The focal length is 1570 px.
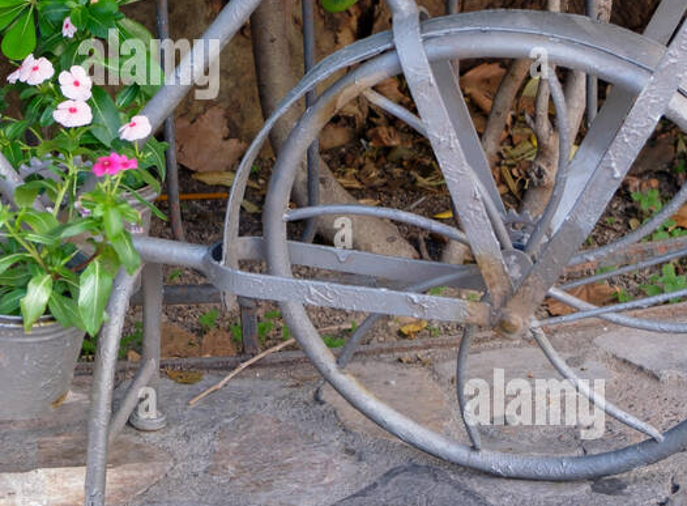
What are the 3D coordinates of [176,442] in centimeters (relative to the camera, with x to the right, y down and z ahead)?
(-32, 36, 300)

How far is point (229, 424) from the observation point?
10.1ft

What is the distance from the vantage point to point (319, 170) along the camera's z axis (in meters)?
3.58

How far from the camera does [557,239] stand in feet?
8.56

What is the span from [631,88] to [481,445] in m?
0.77

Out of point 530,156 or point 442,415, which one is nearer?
point 442,415

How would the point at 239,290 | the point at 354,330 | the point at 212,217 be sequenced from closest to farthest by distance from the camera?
the point at 239,290 < the point at 354,330 < the point at 212,217

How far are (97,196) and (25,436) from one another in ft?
1.98

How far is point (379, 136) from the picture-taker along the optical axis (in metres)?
4.33

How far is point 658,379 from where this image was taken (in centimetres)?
325

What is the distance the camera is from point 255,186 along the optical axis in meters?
4.15

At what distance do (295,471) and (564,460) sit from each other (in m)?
0.48

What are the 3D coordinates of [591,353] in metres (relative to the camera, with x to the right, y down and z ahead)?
(0.51, 0.20, 3.36)

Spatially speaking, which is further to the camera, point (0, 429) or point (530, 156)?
point (530, 156)

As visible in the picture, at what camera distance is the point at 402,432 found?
2942 millimetres

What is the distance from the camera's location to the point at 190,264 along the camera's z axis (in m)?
2.72

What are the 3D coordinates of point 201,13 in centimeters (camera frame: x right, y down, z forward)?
(-35, -60, 392)

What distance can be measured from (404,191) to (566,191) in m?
1.51

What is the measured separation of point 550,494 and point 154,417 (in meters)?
0.74

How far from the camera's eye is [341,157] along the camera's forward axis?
424cm

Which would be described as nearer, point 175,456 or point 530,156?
point 175,456

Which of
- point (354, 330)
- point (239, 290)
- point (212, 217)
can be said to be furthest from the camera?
point (212, 217)

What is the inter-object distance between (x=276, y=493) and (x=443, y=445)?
0.32 meters
